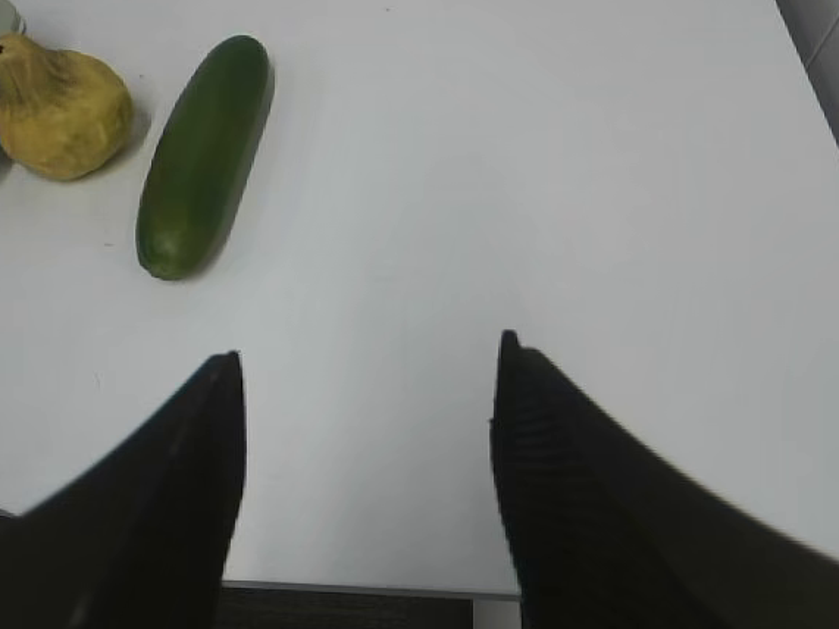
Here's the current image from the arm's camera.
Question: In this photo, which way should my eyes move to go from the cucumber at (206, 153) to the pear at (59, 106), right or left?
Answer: left

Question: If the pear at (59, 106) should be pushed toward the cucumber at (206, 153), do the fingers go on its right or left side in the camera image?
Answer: left

